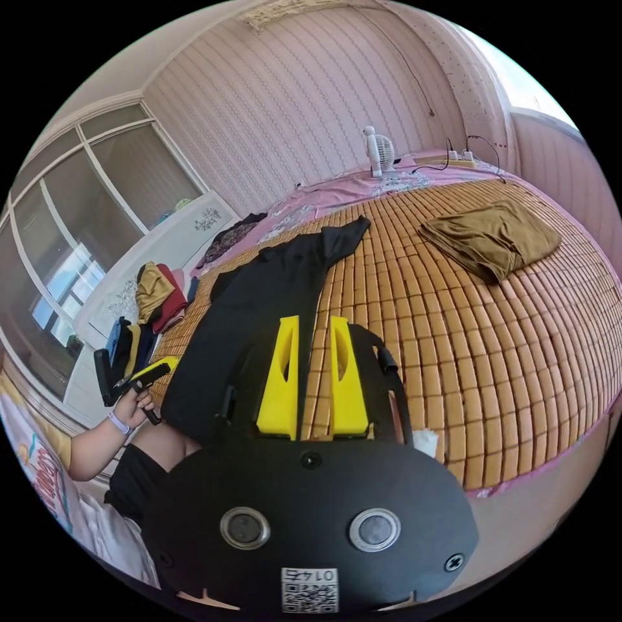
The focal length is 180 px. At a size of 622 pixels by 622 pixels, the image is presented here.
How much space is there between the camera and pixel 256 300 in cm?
51.5

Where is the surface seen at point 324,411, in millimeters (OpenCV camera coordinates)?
(19, 132, 236)

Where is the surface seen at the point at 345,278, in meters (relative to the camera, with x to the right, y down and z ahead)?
(0.076, -0.086, 0.394)

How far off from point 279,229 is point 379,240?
68.6cm

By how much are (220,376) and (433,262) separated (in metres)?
0.514

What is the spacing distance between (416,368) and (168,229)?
1921 millimetres

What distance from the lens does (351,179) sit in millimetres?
1011

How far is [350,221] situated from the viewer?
58.1 centimetres

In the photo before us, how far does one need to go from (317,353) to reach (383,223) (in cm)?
43.9

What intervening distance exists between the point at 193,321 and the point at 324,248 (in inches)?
24.43

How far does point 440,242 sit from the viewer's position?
319 mm

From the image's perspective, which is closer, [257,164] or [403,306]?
[403,306]

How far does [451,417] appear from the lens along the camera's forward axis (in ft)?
0.509

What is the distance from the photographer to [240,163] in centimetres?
144.9

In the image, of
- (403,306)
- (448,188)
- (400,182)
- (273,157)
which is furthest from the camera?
(273,157)

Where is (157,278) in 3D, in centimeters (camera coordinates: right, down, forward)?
(-80.0, -20.1, 73.0)

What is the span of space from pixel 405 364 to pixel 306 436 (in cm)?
16.9

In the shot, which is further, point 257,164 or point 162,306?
point 257,164

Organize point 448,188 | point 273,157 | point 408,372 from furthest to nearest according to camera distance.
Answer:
point 273,157 → point 448,188 → point 408,372

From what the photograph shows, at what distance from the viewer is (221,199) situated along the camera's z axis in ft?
5.784

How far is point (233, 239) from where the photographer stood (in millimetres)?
1249

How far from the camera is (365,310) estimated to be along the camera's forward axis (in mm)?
314

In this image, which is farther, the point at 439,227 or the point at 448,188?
the point at 448,188
